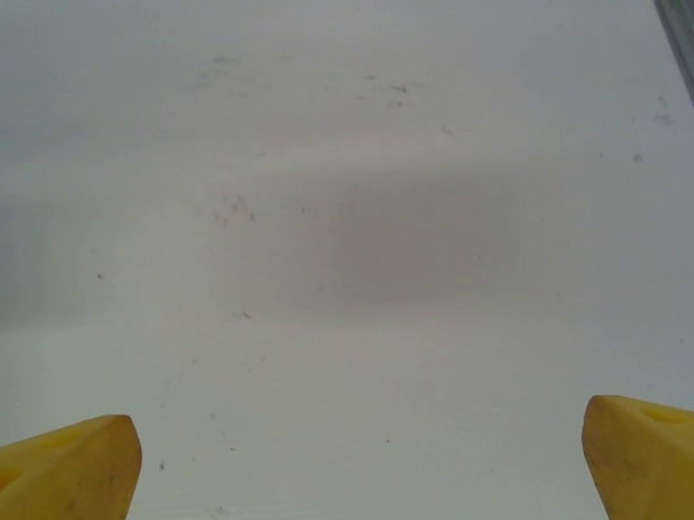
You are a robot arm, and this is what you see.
Point 36,219 lies at roughly 0.305 m from the camera.
Relative to the camera, point 283,29 sits at a depth of 0.373 m.
The 3D distance between point 554,18 and point 283,29 comes to 0.233 m.
Point 476,102 sits 0.347 m from the camera.
The distance between the lens and point 554,427 is 0.261 m.
The nearer to the camera, of point 284,436 and point 554,18, is point 284,436.
From the lens, point 293,114 is about 0.340 m away.
